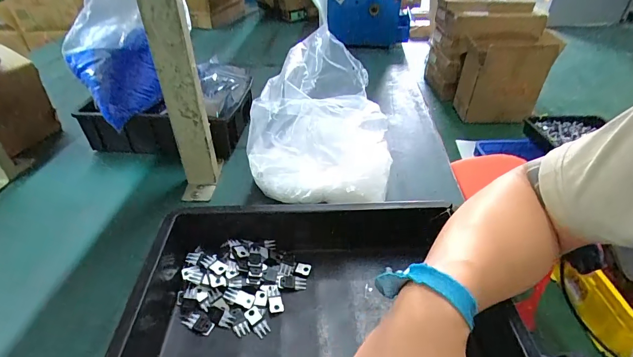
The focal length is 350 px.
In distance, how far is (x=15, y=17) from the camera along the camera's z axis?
1532 millimetres

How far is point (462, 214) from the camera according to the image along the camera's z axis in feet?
1.19

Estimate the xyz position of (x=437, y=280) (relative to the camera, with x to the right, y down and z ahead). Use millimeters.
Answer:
(92, 77, 269)

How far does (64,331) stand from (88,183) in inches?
11.81

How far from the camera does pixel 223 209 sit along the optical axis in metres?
0.44

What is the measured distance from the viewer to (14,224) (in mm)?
537

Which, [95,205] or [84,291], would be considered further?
[95,205]

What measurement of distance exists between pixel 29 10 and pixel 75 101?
2.613ft

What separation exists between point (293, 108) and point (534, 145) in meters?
1.76

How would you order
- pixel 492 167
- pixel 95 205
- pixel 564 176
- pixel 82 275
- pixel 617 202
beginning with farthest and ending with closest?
pixel 492 167 > pixel 95 205 > pixel 82 275 > pixel 564 176 > pixel 617 202

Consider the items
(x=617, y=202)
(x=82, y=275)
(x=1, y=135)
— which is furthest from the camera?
(x=1, y=135)

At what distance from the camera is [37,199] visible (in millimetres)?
580

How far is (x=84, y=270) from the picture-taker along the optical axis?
466mm

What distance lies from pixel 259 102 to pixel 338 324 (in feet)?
0.90

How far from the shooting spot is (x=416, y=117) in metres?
0.81

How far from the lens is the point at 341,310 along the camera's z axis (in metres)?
0.41

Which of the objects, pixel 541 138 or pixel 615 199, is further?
pixel 541 138

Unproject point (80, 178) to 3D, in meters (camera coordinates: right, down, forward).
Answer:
(-0.416, 0.000, 0.627)

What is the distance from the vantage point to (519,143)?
1.77 m

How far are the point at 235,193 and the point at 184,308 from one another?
209 millimetres

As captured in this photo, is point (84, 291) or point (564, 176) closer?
point (564, 176)

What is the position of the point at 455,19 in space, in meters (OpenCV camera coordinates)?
(0.992, -1.134, 2.533)

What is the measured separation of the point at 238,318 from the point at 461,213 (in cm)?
26.7
